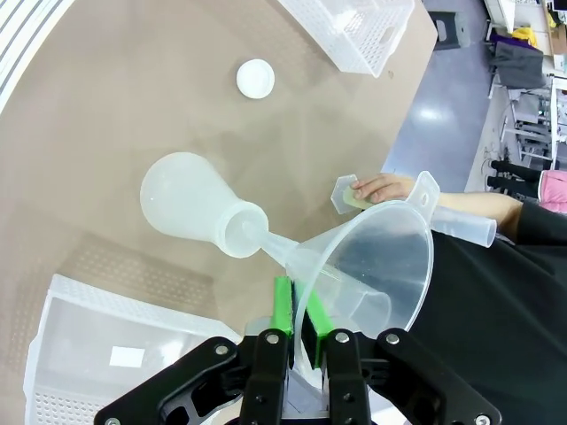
What is the depth value of pixel [96, 165]? No need to be exact. 31 centimeters
What is the depth value of pixel [135, 160]? No need to be exact. 34 centimeters
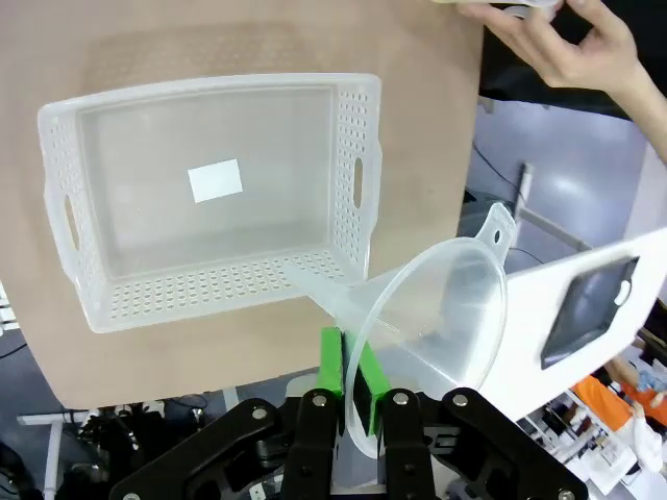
What is the depth value of pixel [126, 99]? No need to be exact. 25 centimeters
What is the depth value of pixel [620, 260]? No need to be exact. 83 centimeters
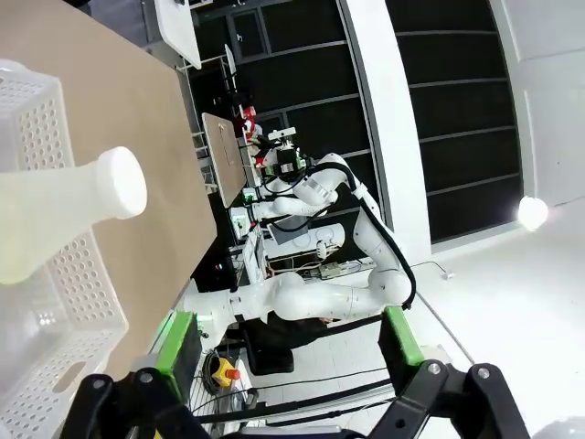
What is the depth value of pixel [534, 196]? No need to be exact. 491 centimeters
What is the depth value of pixel [397, 358]? No need to be exact. 11 centimeters
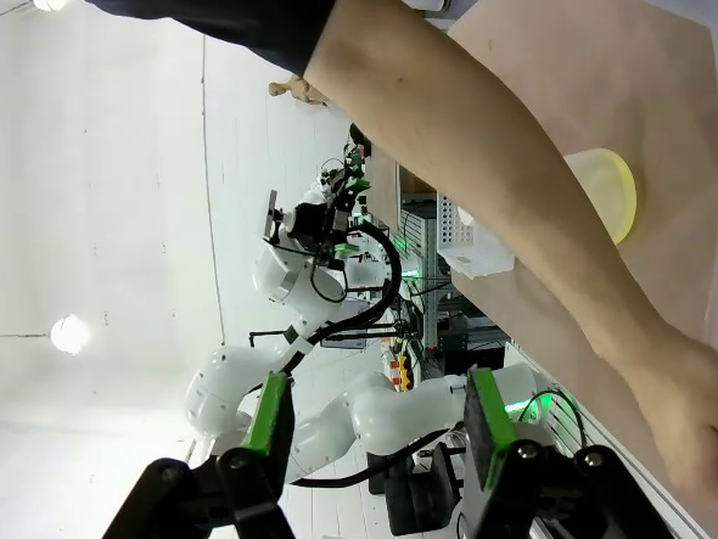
What is the depth value of pixel [39, 217]? No need to be exact. 336 centimeters
What is the depth value of pixel [51, 230]? No need to be exact. 343 centimeters
